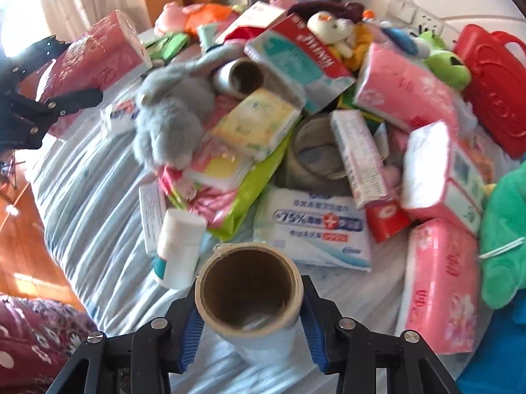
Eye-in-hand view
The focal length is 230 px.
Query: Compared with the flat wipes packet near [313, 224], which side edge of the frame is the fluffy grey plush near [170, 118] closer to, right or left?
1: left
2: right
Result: 1: left
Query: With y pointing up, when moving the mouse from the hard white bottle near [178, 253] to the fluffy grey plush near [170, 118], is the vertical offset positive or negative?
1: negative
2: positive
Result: 2: positive
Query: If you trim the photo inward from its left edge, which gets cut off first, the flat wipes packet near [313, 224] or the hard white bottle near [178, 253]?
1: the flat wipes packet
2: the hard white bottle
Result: 2: the hard white bottle
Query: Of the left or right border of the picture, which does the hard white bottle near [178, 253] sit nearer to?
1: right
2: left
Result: 2: left
